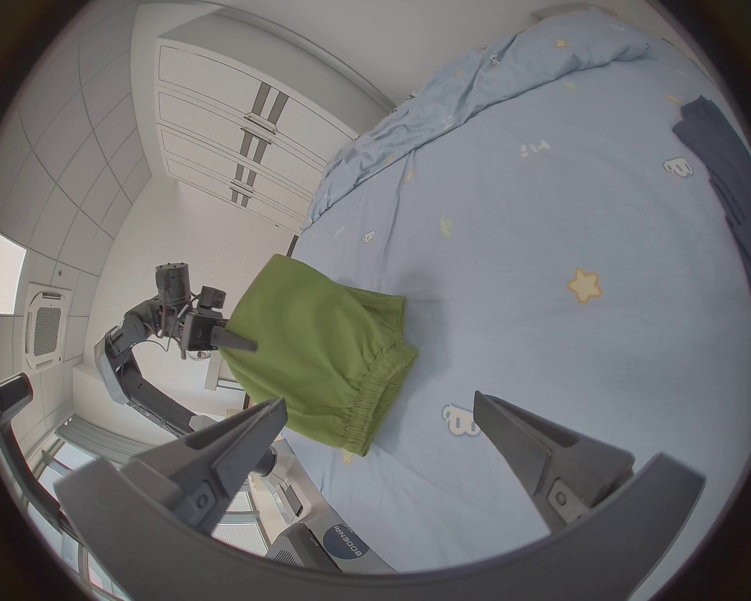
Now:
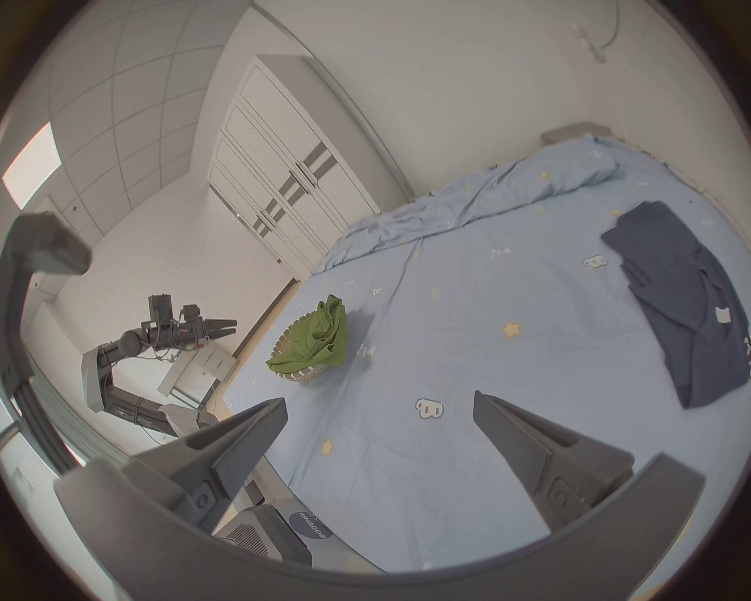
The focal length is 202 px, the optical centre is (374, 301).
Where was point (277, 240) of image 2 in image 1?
[261, 204]
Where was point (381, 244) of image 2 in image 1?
[365, 173]
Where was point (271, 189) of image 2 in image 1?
[232, 155]
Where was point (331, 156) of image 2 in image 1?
[280, 93]
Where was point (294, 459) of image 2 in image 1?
[320, 463]
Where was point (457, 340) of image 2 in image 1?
[494, 307]
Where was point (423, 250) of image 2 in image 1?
[419, 166]
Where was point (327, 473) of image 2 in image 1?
[352, 485]
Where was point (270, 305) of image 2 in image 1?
hidden
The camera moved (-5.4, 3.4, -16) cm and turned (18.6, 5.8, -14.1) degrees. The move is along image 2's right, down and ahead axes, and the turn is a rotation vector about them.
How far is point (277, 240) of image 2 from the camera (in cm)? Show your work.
Match in image 1: (261, 204)
Lens distortion: too large to triangulate
Depth ≈ 213.7 cm
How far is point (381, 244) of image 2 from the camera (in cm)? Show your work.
Match in image 1: (365, 173)
Lens distortion: too large to triangulate
Depth ≈ 94.4 cm
